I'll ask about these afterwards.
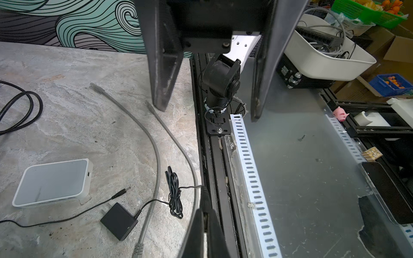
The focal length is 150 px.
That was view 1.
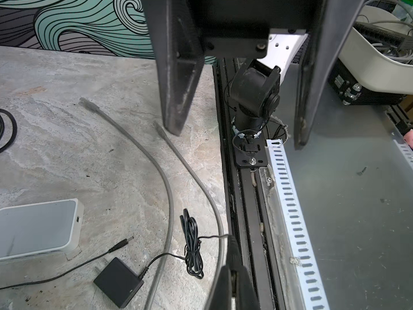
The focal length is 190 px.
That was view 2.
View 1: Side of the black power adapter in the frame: left.
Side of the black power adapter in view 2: left.
